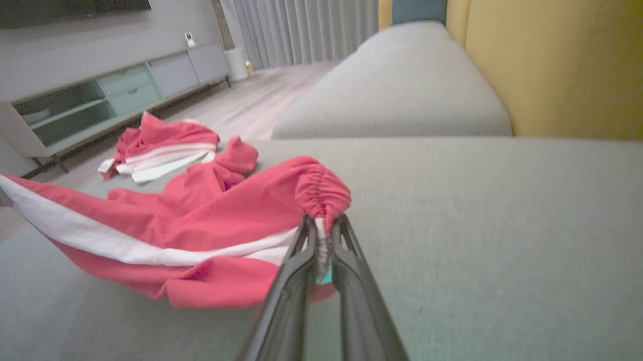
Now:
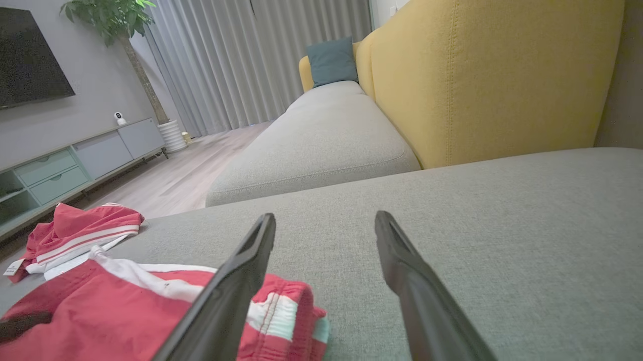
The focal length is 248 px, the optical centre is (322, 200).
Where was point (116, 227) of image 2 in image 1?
[196, 143]
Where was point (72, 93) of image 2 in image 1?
[148, 7]
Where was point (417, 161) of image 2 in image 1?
[510, 125]
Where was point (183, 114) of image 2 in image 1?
[248, 42]
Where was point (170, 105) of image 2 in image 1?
[237, 30]
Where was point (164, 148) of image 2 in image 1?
[227, 76]
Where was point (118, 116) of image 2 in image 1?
[188, 37]
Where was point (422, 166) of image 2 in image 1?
[515, 134]
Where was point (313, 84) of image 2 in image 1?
[391, 21]
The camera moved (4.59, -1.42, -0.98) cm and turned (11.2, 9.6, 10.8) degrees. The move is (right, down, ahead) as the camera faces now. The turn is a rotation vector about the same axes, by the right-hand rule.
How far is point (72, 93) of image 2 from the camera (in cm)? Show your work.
Same point in image 1: (148, 7)
Lens distortion: too large to triangulate
Depth by eye ~ 217.7 cm
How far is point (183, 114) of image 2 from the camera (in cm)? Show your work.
Same point in image 1: (248, 42)
Lens distortion: small
Without the rotation = (248, 42) rotated by (-11.2, -9.6, -10.8) degrees = (186, 114)
Shift in x = 186 - 183 = 3 px, too small to triangulate
Depth by eye ~ 372.7 cm
